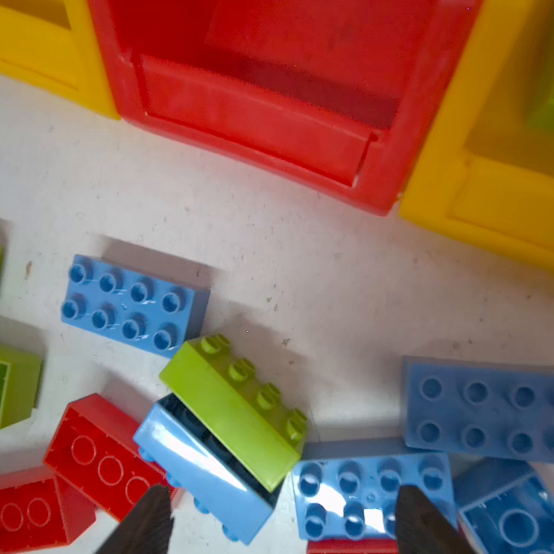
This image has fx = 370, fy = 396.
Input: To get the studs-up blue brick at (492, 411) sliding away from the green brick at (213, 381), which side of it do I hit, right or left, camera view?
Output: left
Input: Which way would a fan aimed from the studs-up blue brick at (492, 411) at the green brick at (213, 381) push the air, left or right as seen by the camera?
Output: left
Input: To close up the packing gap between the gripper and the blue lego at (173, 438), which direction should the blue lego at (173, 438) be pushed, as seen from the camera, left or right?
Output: right
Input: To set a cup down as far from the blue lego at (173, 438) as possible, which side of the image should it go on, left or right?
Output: right
